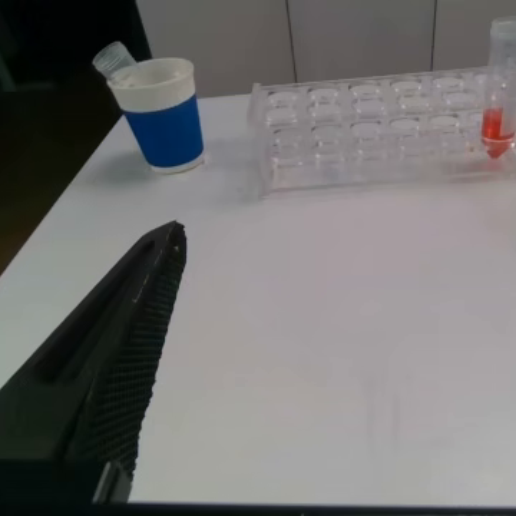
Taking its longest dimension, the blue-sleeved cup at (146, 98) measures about 11.0 centimeters.
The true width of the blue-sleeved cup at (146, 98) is 6.4 centimeters.
